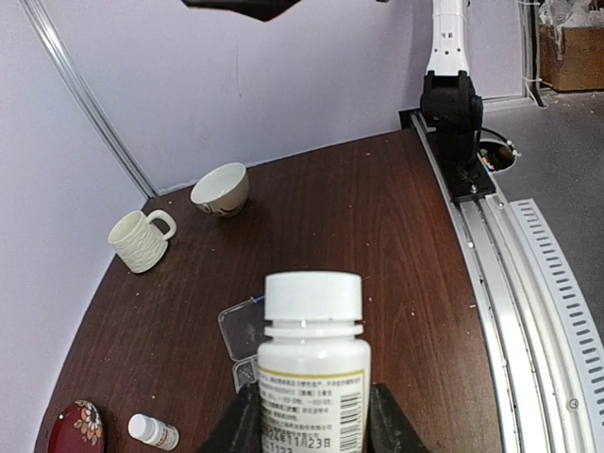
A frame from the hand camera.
<question>Is the box located at (561,68) nearer to the camera than the white bottle located at (315,367), or the other way round?
a) the white bottle
b) the box</question>
<answer>a) the white bottle</answer>
<question>Is the cap located at (309,296) nearer to the camera than the white ribbed mug located at (137,241), or the other way round?
a) the cap
b) the white ribbed mug</question>
<answer>a) the cap</answer>
<question>Please determine how far apart the cap located at (309,296) and the white bottle located at (315,367) are.
a) 15.1 cm
b) 3.7 cm
c) 7.4 cm
d) 1.8 cm</question>
<answer>d) 1.8 cm</answer>
